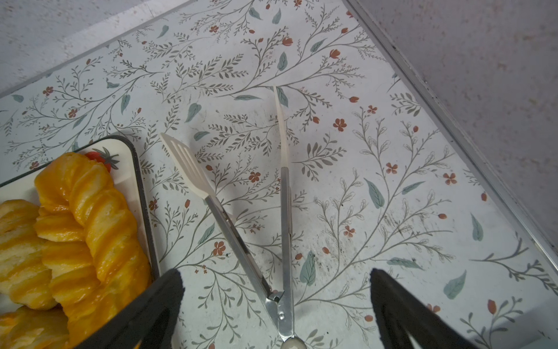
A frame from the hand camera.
(1) Please report the distance between the lens and point (272, 200). Use cm. Format: JSON
Solution: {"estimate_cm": 24.0}
(2) Point (132, 290): less than 10 centimetres from camera? Format: JSON
Solution: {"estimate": false}
(3) If I'm looking through this camera, how far away is point (439, 176) in cm? Format: JSON
Solution: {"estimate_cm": 22.5}
(4) So how far is point (272, 200) from point (178, 132) in cm? Format: JSON
Solution: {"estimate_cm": 16.7}
(5) From the camera's point of view, is point (64, 201) more than 49 centimetres away? Format: JSON
Solution: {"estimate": false}
(6) Depth of point (178, 132) minus depth of point (152, 237) in cm? Format: JSON
Solution: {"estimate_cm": 5.1}
